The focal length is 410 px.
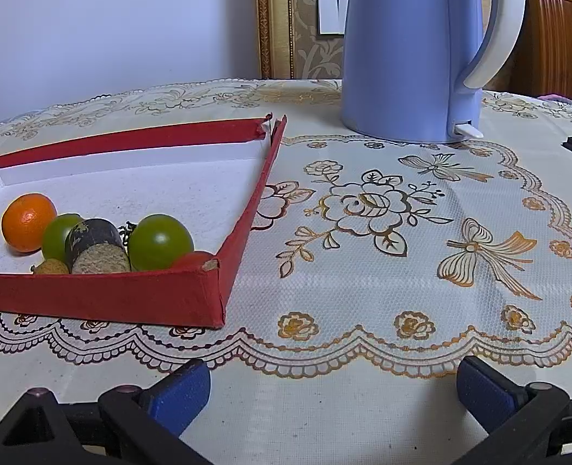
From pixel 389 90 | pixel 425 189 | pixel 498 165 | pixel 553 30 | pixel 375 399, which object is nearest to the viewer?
pixel 375 399

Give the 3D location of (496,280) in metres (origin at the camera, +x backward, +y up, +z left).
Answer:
(-0.191, -0.024, -0.109)

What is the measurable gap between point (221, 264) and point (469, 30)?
0.299 m

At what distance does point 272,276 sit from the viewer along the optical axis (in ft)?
0.685

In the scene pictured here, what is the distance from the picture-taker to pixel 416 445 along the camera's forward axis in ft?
0.400

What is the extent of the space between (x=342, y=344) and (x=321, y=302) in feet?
0.094

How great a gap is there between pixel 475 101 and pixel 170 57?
0.785 m

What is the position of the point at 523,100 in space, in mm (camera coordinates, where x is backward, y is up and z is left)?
(-520, 209, -352)

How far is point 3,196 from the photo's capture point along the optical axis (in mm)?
341

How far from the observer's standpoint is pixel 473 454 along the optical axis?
0.188 feet

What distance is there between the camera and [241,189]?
0.942ft

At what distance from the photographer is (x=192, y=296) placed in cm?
16.9

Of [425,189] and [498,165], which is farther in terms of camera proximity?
[498,165]

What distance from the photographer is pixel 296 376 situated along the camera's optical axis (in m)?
0.154

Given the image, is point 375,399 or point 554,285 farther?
point 554,285

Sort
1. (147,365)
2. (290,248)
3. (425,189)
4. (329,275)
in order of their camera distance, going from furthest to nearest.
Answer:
(425,189) → (290,248) → (329,275) → (147,365)

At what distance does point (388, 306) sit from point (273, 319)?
54 millimetres

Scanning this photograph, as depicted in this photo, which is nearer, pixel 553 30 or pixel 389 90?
pixel 389 90

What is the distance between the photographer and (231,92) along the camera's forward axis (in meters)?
0.570

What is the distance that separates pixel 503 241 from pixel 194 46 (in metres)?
0.883

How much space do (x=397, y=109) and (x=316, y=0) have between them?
57.7 centimetres

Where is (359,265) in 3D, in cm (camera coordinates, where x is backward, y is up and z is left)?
(-21.1, -1.7, -3.8)

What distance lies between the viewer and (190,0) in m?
0.834
